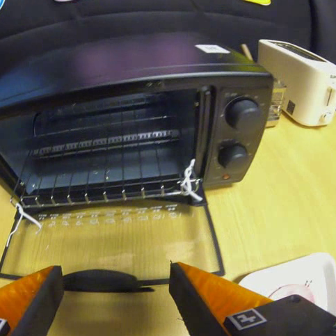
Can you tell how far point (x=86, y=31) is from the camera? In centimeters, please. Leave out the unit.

45.3

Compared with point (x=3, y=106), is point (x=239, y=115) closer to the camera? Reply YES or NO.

NO

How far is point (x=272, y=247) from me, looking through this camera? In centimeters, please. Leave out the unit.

25.3

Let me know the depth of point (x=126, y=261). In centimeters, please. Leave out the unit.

24.8

